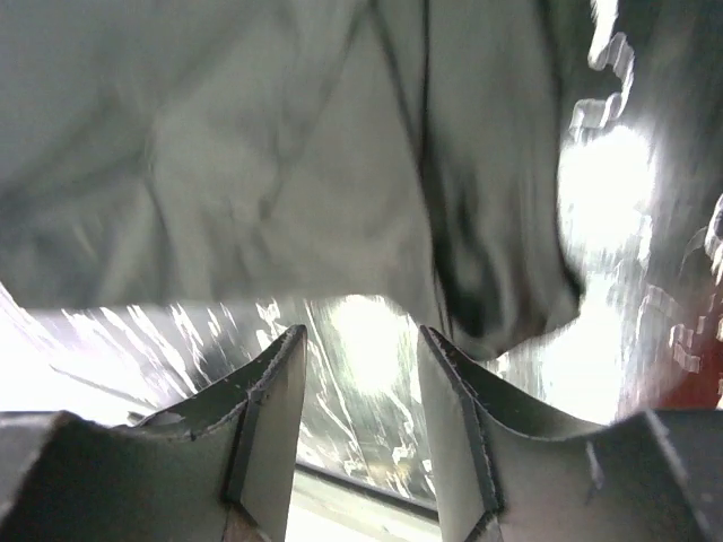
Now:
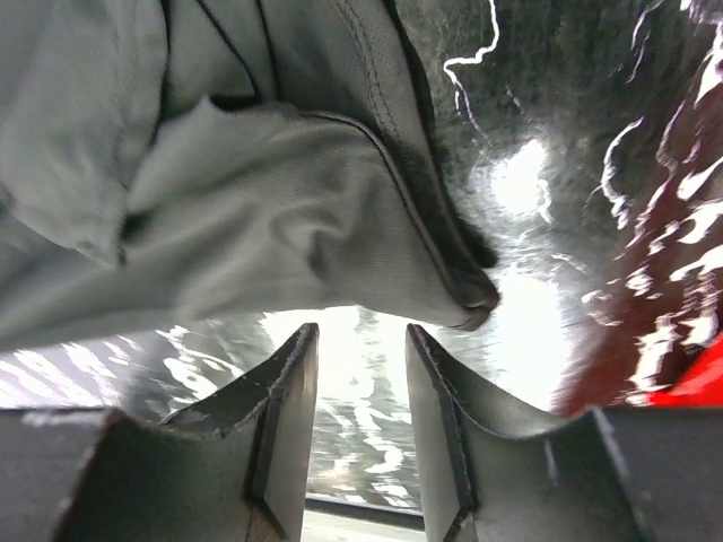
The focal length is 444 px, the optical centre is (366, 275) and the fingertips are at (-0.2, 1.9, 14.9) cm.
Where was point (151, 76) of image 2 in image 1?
[317, 83]
